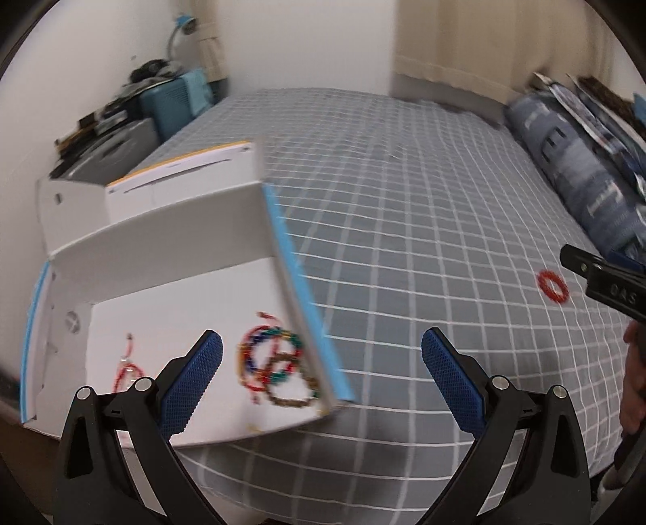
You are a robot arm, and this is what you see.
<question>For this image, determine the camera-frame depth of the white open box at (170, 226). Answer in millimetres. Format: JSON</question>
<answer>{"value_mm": 247}</answer>
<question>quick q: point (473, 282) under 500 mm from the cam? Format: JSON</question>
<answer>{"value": true}</answer>
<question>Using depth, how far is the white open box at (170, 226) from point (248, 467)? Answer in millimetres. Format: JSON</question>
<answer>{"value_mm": 271}</answer>
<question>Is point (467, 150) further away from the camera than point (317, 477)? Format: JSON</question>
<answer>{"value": true}</answer>
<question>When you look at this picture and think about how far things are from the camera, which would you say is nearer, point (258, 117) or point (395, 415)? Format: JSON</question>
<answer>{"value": "point (395, 415)"}</answer>
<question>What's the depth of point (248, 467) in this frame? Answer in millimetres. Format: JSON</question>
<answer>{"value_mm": 170}</answer>
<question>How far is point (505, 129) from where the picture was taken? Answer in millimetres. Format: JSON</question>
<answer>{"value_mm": 808}</answer>
